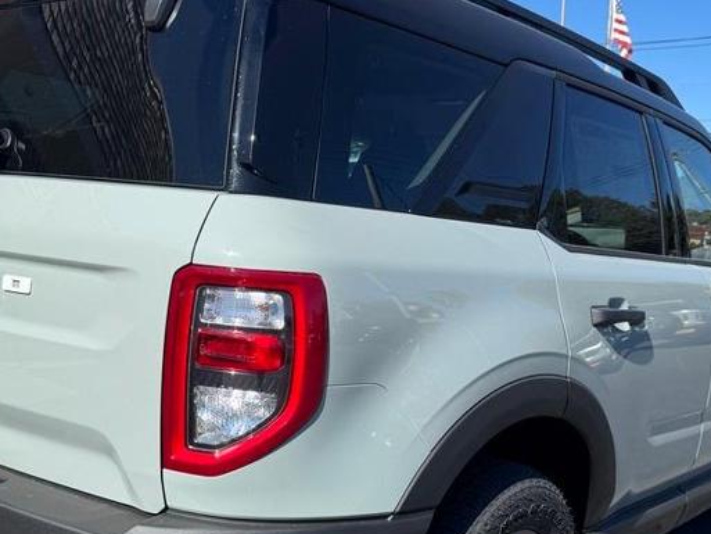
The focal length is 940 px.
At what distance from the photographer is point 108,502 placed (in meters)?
1.93

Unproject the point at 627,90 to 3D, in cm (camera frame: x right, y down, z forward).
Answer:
(94, -61, 329)

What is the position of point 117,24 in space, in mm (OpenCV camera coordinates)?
(-553, -559, 2231)

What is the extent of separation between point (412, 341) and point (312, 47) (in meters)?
0.67

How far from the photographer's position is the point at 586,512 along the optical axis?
2.72 meters

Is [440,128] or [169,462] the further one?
[440,128]

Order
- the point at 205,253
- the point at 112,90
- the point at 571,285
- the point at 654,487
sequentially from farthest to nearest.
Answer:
1. the point at 654,487
2. the point at 571,285
3. the point at 112,90
4. the point at 205,253

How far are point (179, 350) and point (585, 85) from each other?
5.66 feet

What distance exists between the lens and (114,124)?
214 centimetres

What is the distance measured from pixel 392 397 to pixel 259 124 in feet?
2.06

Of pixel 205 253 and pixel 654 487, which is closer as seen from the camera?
pixel 205 253

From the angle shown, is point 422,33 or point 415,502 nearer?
point 415,502

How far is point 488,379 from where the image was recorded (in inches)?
85.2

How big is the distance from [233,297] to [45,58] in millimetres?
945

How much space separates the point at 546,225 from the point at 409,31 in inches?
26.7

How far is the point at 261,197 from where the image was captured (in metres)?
1.89

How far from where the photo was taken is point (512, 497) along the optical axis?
2292 millimetres

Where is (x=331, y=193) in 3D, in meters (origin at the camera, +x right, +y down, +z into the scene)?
(-0.05, -0.15, 2.01)

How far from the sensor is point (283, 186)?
6.33ft

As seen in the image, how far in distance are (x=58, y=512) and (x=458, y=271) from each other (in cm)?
102

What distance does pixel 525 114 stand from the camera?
2655 millimetres

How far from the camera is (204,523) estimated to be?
181cm

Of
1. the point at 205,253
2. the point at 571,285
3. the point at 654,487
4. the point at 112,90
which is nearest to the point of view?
the point at 205,253
